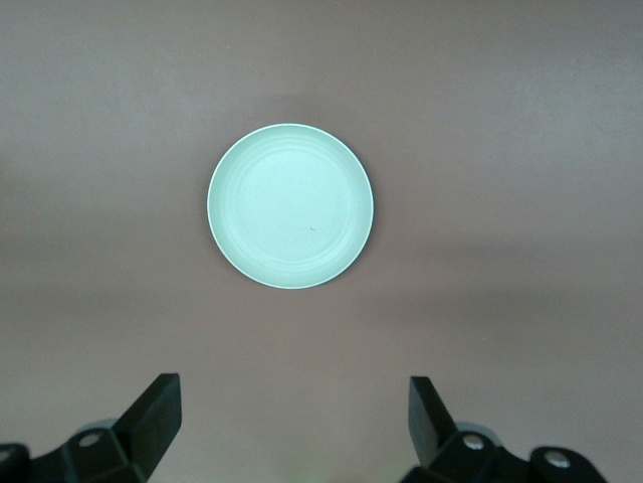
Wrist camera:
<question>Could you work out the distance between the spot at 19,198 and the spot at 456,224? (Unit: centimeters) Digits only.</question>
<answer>62.8</answer>
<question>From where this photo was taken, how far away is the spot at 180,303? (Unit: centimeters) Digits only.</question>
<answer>58.7</answer>
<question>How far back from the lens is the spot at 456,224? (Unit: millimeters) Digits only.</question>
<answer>557</answer>
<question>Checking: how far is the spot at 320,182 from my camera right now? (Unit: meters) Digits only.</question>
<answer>0.540</answer>
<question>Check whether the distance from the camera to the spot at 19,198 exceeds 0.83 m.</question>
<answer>No</answer>
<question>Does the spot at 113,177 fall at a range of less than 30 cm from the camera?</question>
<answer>No</answer>
